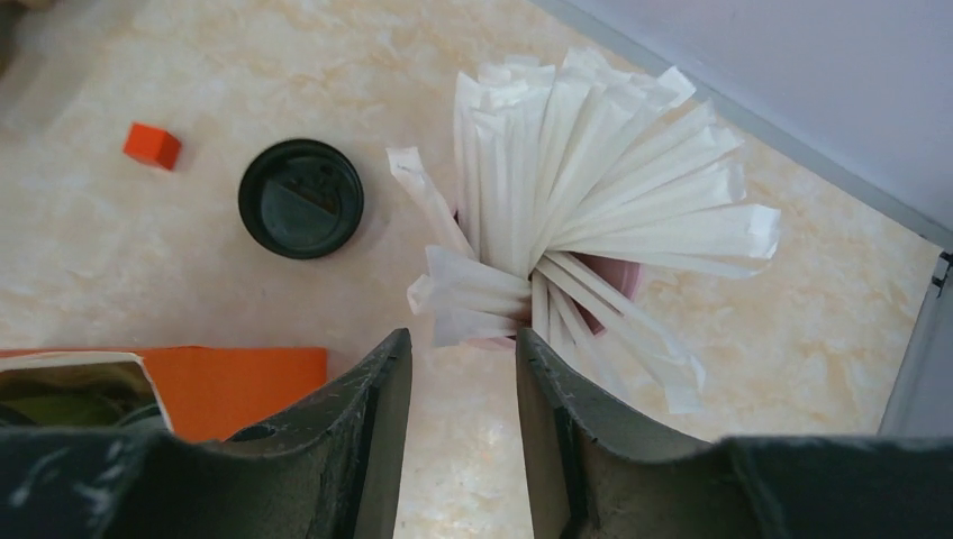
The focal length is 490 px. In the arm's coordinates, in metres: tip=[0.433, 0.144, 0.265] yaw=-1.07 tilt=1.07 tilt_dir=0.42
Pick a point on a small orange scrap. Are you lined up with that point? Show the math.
Small orange scrap: pixel (153, 146)
Going straight down, the gripper lands at: (423, 356)
Error right in the image ≈ -0.206 m
Error up in the image ≈ 0.151 m
Image right, in the arm's axes = (cos(yaw), sin(yaw)) = (cos(-1.07), sin(-1.07)) = (0.480, -0.877)
Image up, in the arm's axes = (-sin(yaw), cos(yaw)) = (0.877, 0.480)
Move = error right · image right + error up · image up = -0.206 · (0.480, -0.877) + 0.151 · (0.877, 0.480) = (0.034, 0.253) m
Goal = tip + move = (0.433, 0.144) + (0.034, 0.253) = (0.467, 0.397) m
Distance to move = √(0.034² + 0.253²) = 0.255 m
Lined up (within 0.02 m)? 0.255 ≥ 0.02, so no
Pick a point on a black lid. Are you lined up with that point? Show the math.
Black lid: pixel (299, 191)
Going straight down, the gripper lands at: (423, 356)
Error right in the image ≈ -0.101 m
Error up in the image ≈ 0.126 m
Image right, in the arm's axes = (cos(yaw), sin(yaw)) = (cos(-1.07), sin(-1.07)) = (0.480, -0.877)
Image up, in the arm's axes = (-sin(yaw), cos(yaw)) = (0.877, 0.480)
Move = error right · image right + error up · image up = -0.101 · (0.480, -0.877) + 0.126 · (0.877, 0.480) = (0.062, 0.149) m
Goal = tip + move = (0.433, 0.144) + (0.062, 0.149) = (0.495, 0.293) m
Distance to move = √(0.062² + 0.149²) = 0.161 m
Lined up (within 0.02 m)? 0.161 ≥ 0.02, so no
